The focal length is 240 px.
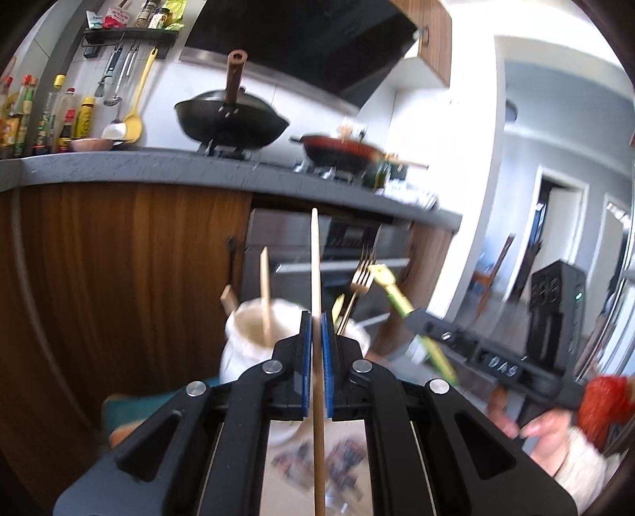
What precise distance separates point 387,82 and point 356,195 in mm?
1179

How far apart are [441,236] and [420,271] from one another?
0.659ft

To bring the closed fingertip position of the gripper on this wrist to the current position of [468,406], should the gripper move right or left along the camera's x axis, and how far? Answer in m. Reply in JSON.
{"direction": "right", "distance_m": 0.047}

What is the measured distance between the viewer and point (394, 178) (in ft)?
3.778

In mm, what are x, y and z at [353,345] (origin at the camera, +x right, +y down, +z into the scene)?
(15, 34, 93)

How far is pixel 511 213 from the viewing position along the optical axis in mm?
2431

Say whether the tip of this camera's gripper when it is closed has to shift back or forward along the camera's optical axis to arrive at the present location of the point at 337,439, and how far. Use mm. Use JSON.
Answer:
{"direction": "forward", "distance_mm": 110}

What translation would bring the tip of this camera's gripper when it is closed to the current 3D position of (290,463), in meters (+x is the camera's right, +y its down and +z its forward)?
(-0.026, 0.186, 0.067)

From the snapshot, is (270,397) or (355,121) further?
(355,121)

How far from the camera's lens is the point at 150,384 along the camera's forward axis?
0.412 metres

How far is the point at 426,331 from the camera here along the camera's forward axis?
175mm

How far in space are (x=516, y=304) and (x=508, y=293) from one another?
24.6 centimetres

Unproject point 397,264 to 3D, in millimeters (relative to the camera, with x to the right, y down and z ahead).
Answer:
(258, 12, 726)

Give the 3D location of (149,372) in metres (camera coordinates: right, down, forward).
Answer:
(-0.362, 0.244, 0.404)

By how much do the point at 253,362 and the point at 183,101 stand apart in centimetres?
62.5

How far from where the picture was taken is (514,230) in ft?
8.016

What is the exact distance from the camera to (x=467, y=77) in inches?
32.79

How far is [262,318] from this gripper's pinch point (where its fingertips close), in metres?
0.107

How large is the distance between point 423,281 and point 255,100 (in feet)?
3.120

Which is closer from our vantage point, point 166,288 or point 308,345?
point 308,345

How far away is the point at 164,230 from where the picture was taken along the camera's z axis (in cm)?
34.8

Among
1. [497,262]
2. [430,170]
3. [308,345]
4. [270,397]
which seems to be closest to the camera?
[270,397]

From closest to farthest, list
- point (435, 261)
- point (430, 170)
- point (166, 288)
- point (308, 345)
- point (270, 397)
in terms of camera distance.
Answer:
point (270, 397), point (308, 345), point (166, 288), point (435, 261), point (430, 170)

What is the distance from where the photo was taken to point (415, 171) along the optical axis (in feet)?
3.935

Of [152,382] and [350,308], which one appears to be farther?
[152,382]

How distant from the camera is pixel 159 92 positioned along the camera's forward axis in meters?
0.588

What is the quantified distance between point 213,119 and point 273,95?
20.69 inches
